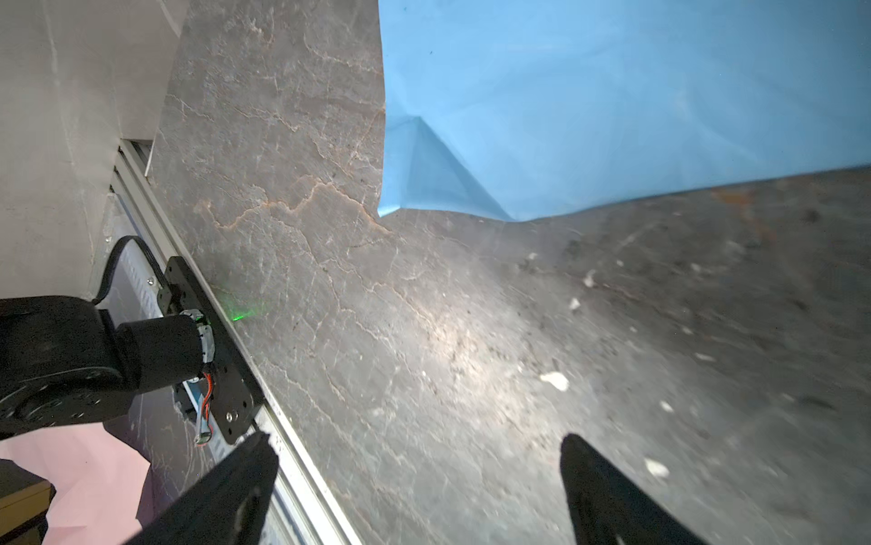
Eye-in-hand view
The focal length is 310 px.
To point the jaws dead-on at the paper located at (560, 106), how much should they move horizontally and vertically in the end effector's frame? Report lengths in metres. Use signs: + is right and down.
(0.069, -0.089)
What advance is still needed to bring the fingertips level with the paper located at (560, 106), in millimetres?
109
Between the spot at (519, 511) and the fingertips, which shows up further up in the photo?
the fingertips
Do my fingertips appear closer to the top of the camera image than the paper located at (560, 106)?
no
